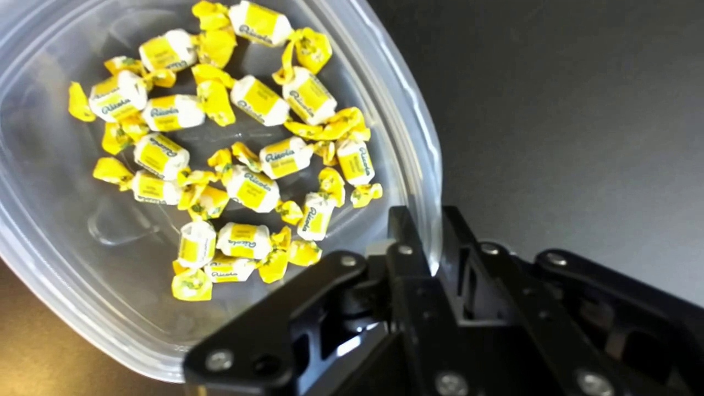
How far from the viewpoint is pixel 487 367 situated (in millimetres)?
83

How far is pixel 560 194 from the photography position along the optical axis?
229 millimetres

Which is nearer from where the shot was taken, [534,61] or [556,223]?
[534,61]

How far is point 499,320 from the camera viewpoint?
3.93 inches

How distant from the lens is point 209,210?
0.663ft

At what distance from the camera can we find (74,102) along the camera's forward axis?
0.189 meters

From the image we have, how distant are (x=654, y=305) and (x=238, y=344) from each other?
10.1cm

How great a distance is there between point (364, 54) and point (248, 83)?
54mm

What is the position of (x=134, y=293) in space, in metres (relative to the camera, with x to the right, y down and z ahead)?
(-0.122, 0.053, 0.225)

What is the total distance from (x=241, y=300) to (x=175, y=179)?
0.077 metres

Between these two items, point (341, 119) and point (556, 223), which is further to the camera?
point (556, 223)

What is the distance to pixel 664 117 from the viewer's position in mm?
211

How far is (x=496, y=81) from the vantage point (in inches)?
8.04

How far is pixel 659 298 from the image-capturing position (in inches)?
4.06

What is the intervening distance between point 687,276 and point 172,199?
30.2 cm

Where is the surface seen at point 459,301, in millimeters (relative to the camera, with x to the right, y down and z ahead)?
(36, 35, 139)

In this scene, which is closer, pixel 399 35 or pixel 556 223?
pixel 399 35

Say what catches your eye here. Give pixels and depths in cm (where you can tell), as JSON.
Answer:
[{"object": "clear container", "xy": [422, 143]}, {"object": "candy", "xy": [258, 102], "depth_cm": 18.2}]
